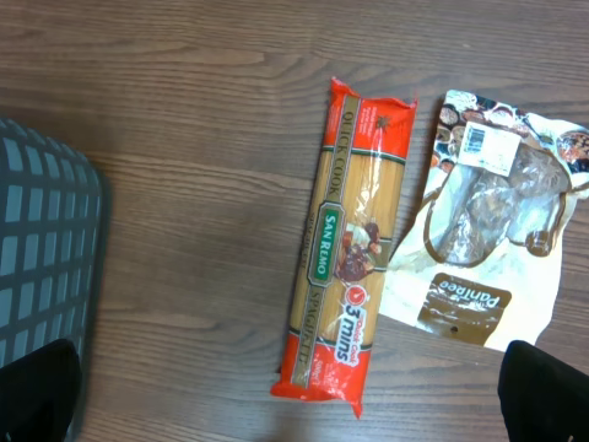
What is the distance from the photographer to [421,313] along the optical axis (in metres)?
0.394

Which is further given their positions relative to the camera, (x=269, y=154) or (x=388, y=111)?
(x=269, y=154)

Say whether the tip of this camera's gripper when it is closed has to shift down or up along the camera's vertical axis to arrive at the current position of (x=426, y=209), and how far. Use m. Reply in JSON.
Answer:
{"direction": "up", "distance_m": 0.045}

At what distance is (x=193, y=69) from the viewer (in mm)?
422

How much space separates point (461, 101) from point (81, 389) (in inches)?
15.24

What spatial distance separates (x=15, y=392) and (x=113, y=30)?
1.501 ft

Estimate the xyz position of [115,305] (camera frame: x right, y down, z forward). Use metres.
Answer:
(-0.197, 0.093, 0.433)

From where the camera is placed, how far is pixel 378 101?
1.230 ft

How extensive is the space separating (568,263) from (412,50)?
0.850ft

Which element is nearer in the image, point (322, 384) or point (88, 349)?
point (322, 384)

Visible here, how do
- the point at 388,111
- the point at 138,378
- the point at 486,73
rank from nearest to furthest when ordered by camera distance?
the point at 388,111 → the point at 486,73 → the point at 138,378

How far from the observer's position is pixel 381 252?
0.378 m

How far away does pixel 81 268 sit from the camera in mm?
362

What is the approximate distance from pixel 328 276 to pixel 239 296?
0.339 feet

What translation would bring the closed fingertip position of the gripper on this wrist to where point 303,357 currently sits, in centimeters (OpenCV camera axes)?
(1.2, 9.6, 28.4)

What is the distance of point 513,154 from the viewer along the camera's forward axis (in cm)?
36.6

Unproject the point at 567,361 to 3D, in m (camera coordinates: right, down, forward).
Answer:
(0.267, 0.138, 0.393)

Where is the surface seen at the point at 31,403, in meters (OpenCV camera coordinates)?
(-0.050, 0.034, 0.073)

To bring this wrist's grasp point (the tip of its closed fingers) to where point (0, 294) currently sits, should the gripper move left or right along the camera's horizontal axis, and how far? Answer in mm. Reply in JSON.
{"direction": "left", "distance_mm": 191}

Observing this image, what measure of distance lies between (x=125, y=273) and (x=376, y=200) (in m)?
0.277

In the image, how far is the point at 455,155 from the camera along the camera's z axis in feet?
1.226

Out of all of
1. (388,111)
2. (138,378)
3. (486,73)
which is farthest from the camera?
(138,378)

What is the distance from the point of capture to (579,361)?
1.286 ft

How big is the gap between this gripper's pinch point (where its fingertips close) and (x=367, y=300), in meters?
0.291

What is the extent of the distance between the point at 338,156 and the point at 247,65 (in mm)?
142

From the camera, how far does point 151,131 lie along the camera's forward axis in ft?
1.398
